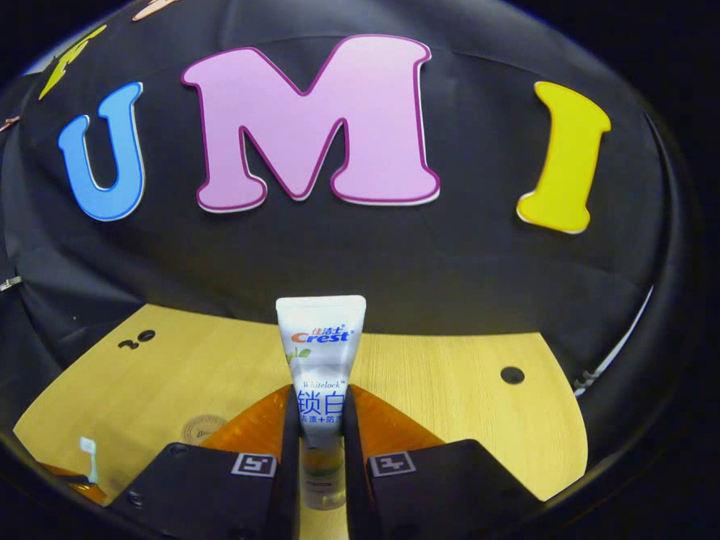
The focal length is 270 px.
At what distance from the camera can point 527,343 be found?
0.486 metres

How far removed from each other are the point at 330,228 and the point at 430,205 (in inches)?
5.95

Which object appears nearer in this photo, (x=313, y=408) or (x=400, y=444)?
(x=400, y=444)

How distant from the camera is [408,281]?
0.441m

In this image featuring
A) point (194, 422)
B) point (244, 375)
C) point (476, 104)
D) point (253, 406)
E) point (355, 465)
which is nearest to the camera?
point (355, 465)

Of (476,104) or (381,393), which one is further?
(381,393)

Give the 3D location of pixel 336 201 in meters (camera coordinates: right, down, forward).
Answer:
(-0.030, -0.106, 0.347)

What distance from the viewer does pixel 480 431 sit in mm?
301

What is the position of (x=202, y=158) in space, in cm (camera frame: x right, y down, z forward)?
(-22.0, -18.6, 29.2)

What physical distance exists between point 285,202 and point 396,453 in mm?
351

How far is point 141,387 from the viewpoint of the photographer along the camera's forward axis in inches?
12.89

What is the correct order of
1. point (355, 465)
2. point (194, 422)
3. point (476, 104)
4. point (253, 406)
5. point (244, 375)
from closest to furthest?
point (355, 465), point (253, 406), point (476, 104), point (194, 422), point (244, 375)

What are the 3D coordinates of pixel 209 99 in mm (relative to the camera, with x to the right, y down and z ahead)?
(-194, -272, 240)

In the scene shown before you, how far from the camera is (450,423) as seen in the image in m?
0.327

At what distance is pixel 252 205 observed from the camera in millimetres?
338

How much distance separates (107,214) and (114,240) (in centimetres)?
9.3

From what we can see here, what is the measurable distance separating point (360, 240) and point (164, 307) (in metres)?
0.643

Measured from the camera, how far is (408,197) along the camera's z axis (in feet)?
1.122

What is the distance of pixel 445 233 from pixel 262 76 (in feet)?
1.201

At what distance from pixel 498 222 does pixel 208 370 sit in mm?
604

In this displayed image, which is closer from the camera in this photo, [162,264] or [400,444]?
[400,444]

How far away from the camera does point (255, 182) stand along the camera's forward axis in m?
0.318

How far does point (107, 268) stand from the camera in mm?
461
